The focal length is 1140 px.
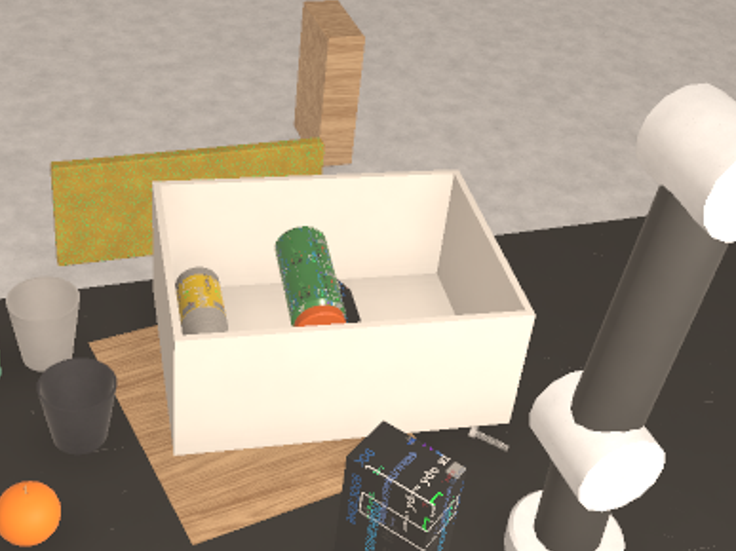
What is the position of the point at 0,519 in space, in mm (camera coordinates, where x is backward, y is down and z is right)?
(-1138, 241, -363)

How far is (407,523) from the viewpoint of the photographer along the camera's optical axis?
107.0cm

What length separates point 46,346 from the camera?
133.6 cm

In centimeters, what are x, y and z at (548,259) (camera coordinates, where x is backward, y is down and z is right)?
(-165.6, -2.4, 26.3)

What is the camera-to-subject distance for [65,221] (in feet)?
8.824

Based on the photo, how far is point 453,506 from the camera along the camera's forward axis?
43.25 inches

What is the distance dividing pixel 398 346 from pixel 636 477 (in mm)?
297

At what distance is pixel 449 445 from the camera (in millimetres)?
1341

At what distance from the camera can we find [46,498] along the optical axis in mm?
1150

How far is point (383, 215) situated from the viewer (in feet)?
4.958

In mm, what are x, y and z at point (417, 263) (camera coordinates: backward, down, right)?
(-1577, -17, 69)

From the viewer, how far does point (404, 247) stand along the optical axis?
1.554 metres

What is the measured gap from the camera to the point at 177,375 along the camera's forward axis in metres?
1.211
